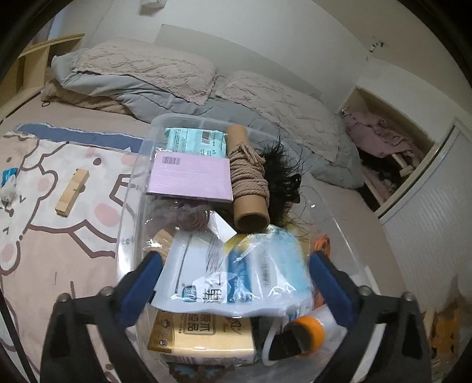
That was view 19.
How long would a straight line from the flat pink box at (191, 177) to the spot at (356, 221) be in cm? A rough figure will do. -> 78 cm
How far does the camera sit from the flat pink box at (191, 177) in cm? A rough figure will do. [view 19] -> 20 cm
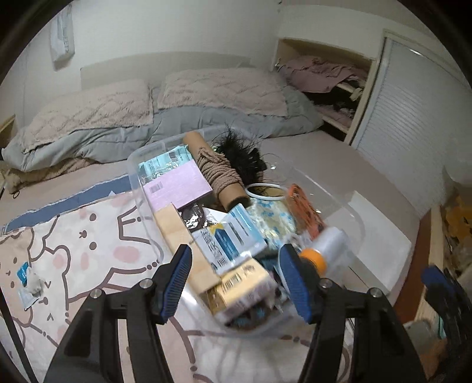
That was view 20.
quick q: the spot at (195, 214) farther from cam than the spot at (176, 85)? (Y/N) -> N
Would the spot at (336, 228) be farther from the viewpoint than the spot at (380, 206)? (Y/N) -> N
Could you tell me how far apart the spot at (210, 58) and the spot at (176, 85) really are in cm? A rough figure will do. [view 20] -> 47 cm
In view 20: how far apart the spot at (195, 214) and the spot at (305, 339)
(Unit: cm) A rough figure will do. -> 31 cm
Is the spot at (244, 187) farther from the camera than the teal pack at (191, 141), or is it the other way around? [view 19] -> the teal pack at (191, 141)
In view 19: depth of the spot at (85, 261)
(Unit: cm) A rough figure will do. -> 22 cm
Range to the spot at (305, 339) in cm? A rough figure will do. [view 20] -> 25 cm
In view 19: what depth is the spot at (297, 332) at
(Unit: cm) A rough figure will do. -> 13 cm
